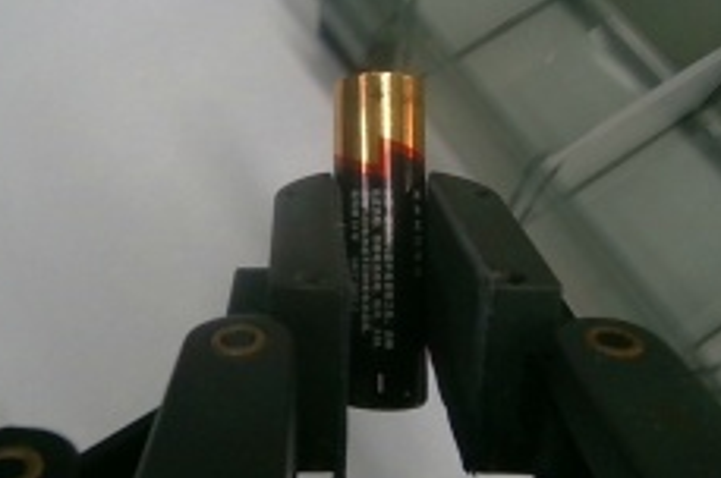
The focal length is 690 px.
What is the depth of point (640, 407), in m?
0.061
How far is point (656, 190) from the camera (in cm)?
17.3
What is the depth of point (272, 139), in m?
0.187
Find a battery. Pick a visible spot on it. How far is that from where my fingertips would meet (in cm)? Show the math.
Where the fingertips would meet: at (371, 243), depth: about 11.2 cm
Battery: at (379, 99), depth: about 10.2 cm
Ahead = object depth - fingertip depth = 10.2 - 11.2 = -1.0 cm
Right of the fingertips: about 0.0 cm
Down from the fingertips: about -2.2 cm
Distance = sqrt(ahead^2 + right^2 + down^2) = sqrt((-1.0)^2 + 0.0^2 + (-2.2)^2) = 2.4 cm
